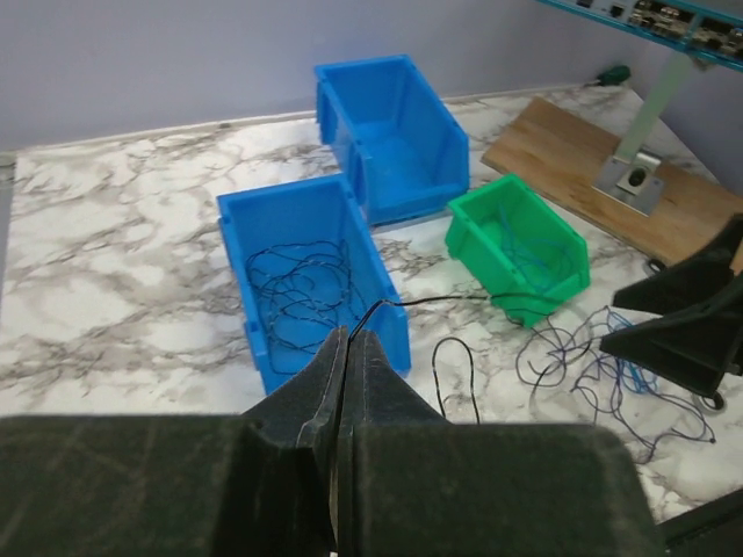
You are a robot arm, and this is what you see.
1. For someone behind the camera facing the same way, is the wooden board located at (558,151) on their left-hand side?
No.
2. If the small green plastic bin located at (506,237) were pushed directly toward the centre of the photo, which way would it move in the image, right or left?
Left.
